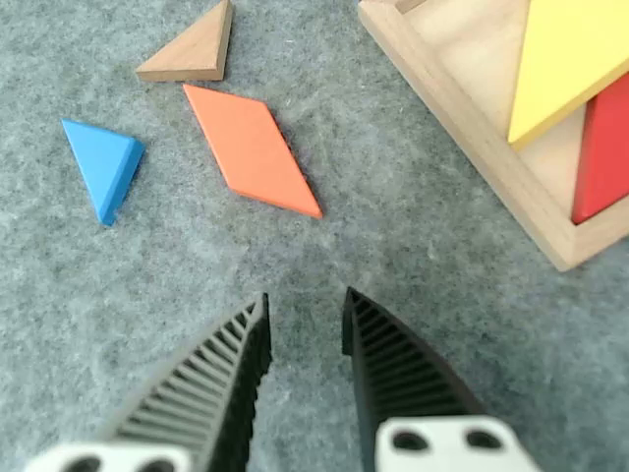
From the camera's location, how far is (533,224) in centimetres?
14.8

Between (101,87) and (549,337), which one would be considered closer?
(549,337)

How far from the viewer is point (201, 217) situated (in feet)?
0.560

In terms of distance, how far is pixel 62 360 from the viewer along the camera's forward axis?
0.167 metres

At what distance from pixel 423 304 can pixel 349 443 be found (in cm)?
5.3

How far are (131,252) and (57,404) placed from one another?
0.200ft

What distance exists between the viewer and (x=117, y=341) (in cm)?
16.6

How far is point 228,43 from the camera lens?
182 millimetres

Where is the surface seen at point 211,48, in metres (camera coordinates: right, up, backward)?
(-0.036, 0.072, -0.177)

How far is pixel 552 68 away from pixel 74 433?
0.212 m

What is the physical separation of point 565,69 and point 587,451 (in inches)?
4.94

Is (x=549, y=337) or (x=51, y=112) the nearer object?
(x=549, y=337)

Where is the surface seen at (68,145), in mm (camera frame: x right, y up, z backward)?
(-96, 35, -183)

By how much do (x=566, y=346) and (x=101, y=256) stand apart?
168mm

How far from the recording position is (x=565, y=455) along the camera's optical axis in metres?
0.143

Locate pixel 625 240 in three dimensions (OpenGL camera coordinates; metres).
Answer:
(0.109, -0.003, -0.151)

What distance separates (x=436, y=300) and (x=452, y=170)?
4.7cm

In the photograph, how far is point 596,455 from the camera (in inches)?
5.59

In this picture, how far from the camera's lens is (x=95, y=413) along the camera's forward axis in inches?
6.38

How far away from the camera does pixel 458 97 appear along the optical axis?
6.19 inches
